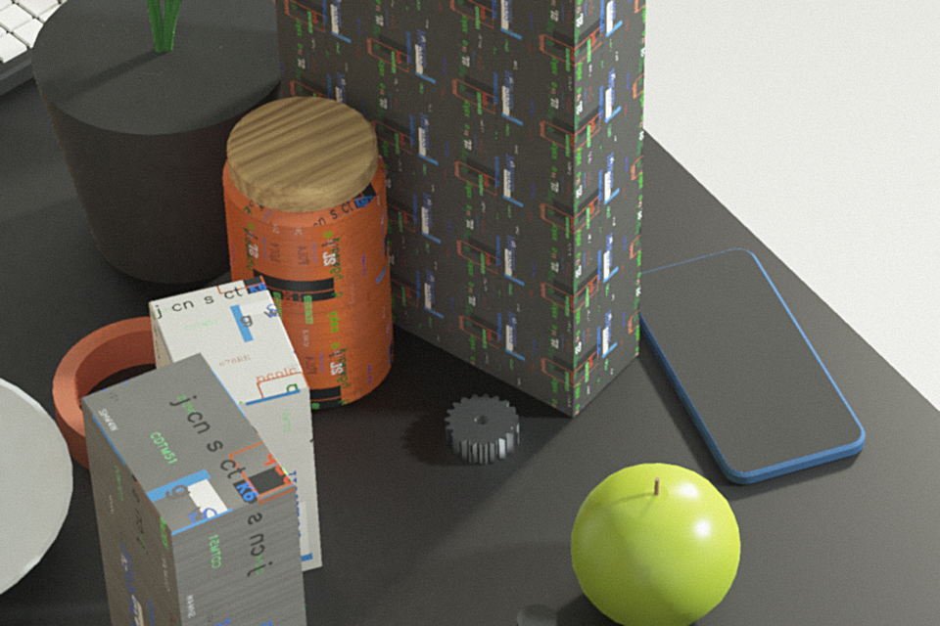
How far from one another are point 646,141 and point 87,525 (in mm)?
407

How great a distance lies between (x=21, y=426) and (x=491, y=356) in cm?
24.3

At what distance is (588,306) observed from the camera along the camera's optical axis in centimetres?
169.1

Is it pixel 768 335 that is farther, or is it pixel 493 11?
pixel 768 335

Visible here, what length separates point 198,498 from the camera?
1.462m

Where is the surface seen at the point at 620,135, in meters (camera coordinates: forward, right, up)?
(1.640, 0.073, 0.086)

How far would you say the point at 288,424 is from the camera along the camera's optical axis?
1.588 m

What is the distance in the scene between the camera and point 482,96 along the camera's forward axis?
1.627m

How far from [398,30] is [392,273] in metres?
0.167

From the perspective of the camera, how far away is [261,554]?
58.48 inches

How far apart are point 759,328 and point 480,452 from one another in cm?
17.0

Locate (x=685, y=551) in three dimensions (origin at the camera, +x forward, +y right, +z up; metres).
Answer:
(1.579, 0.101, -0.111)

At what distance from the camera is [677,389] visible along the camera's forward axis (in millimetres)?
1741

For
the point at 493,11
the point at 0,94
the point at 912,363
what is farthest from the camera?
the point at 912,363

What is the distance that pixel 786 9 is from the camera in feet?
10.547

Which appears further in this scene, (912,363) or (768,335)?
(912,363)

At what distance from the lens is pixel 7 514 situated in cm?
168.1

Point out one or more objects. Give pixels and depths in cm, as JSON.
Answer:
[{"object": "phone", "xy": [744, 368], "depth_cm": 174.5}]
